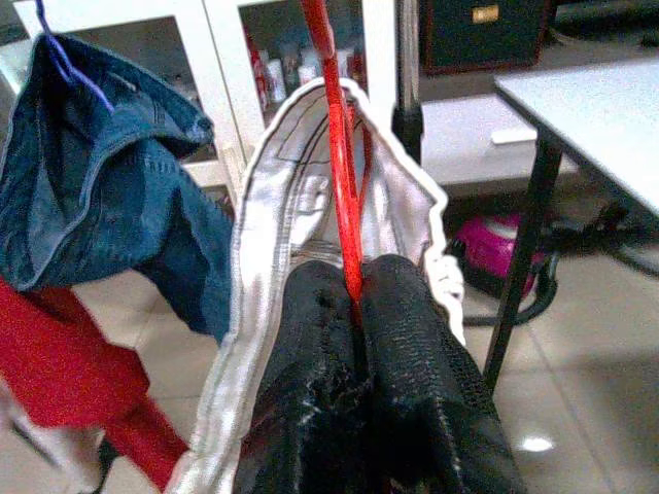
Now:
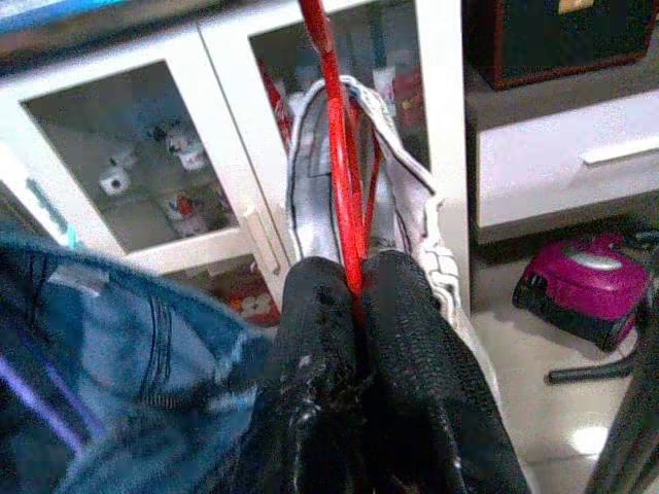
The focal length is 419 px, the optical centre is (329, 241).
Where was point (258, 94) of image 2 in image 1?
[243, 53]
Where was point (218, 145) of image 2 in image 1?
[208, 90]
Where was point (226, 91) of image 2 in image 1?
[217, 47]
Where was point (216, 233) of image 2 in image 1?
[199, 163]
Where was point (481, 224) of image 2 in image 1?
hidden
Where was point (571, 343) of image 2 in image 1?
[482, 298]
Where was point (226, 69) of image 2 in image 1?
[219, 31]
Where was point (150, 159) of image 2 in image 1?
hidden
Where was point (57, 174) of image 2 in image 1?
hidden
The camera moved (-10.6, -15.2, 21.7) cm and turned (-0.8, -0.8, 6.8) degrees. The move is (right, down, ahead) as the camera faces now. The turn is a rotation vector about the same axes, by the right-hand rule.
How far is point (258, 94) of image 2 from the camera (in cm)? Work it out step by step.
Match in image 1: (243, 53)
Lens distortion: small
Corrected for the turn = (243, 53) rotated by (0.8, 0.8, -6.8) degrees = (227, 58)
Disparity in y = 58 - 94 = -36 px
Pixels from centre = 58 - 241 = -183 px
Depth = (focal length · move down - pixels from centre · move ahead) / disparity = (419 · (-15.2) - (-183) · 21.7) / (-36) = (-6368.8 - (-3971.1)) / (-36) = -2397.7 / (-36) = 66.6 cm
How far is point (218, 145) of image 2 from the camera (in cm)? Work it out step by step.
Match in image 1: (208, 90)
Lens distortion: small
Corrected for the turn = (208, 90) rotated by (0.8, 0.8, -6.8) degrees = (196, 99)
Disparity in y = 99 - 145 = -46 px
Pixels from centre = 99 - 241 = -142 px
Depth = (focal length · move down - pixels from centre · move ahead) / disparity = (419 · (-15.2) - (-142) · 21.7) / (-46) = (-6368.8 - (-3081.4)) / (-46) = -3287.4 / (-46) = 71.5 cm
